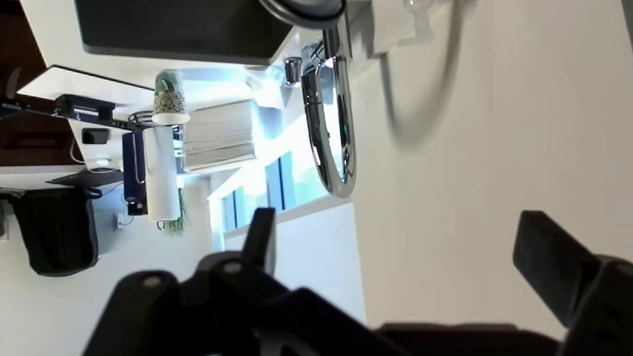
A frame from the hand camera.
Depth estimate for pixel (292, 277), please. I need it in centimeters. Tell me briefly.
Roughly 144.5 cm.
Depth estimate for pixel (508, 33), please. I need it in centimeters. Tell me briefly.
Roughly 58.5 cm.
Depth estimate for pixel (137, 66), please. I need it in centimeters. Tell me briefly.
Roughly 100.5 cm.
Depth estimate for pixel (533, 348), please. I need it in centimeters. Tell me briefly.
Roughly 9.0 cm.
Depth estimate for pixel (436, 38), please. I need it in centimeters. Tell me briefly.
Roughly 70.8 cm.
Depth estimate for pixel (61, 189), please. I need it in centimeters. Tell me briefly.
Roughly 218.5 cm.
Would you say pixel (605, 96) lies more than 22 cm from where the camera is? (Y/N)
Y
